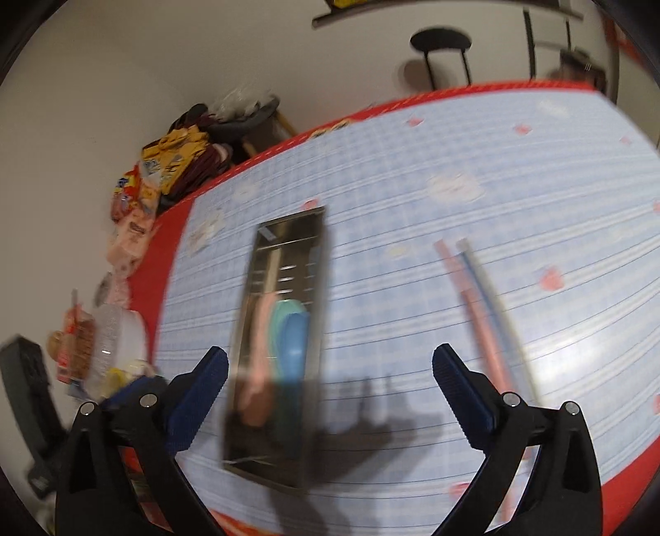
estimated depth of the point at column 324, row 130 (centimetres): 43.3
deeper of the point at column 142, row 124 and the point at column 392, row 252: point at column 142, row 124
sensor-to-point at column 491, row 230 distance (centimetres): 22.1
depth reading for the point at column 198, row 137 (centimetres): 71.9
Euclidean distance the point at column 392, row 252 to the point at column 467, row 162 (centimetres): 16.7
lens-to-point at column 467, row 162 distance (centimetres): 26.9
